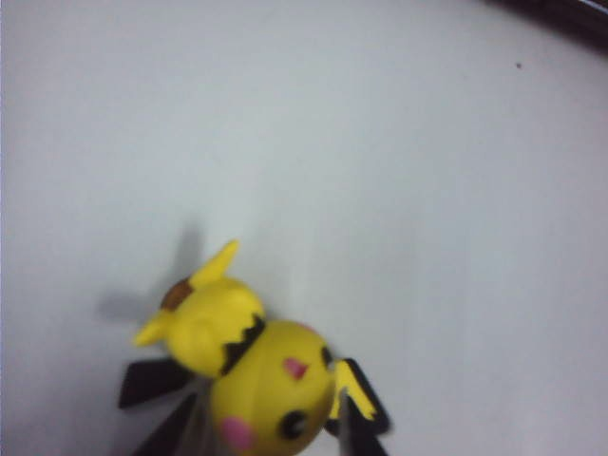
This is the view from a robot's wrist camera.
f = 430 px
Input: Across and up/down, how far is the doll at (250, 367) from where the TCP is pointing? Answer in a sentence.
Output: I'd say 0.3 centimeters left and 1.1 centimeters up.
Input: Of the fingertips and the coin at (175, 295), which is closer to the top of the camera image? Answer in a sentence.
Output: The coin at (175, 295) is nearer the top of the camera image than the fingertips.
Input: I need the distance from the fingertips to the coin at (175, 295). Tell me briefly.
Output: 3.3 centimeters, roughly.
